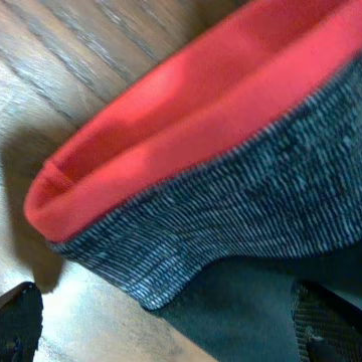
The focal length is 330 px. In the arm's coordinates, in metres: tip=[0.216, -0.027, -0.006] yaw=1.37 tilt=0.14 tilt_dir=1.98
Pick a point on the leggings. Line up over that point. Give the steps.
Leggings: at (310, 172)
Spot straight below the gripper: (157, 297)
Offset right in the picture ≈ 0.027 m
Offset up in the picture ≈ 0.045 m
Picture right, in the arm's axes = (cos(yaw), sin(yaw)) = (cos(1.37), sin(1.37)) = (0.199, 0.980)
Picture up, in the arm's axes = (-sin(yaw), cos(yaw)) = (-0.980, 0.199)
Move = offset right × picture right + offset up × picture up = 0.027 × (0.199, 0.980) + 0.045 × (-0.980, 0.199) = (-0.039, 0.035) m
New position = tip + move = (0.216, -0.027) + (-0.039, 0.035) = (0.177, 0.008) m
Length of the move = √((-0.039)² + 0.035²) = 0.052 m
Already lined up (within 0.02 m)? 0.052 ≥ 0.02, so no
